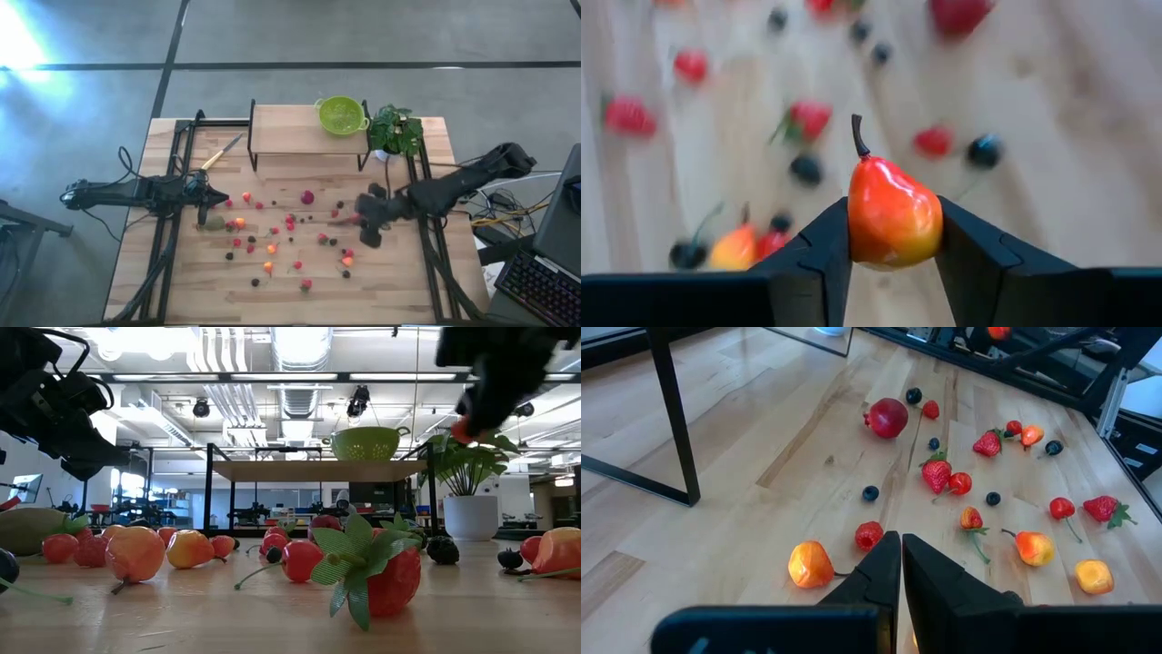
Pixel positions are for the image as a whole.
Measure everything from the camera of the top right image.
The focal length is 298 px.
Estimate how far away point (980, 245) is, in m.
0.070
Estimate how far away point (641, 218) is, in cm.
24.8
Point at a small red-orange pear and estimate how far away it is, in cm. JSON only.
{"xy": [892, 216], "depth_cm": 8.7}
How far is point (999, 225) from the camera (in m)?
0.217
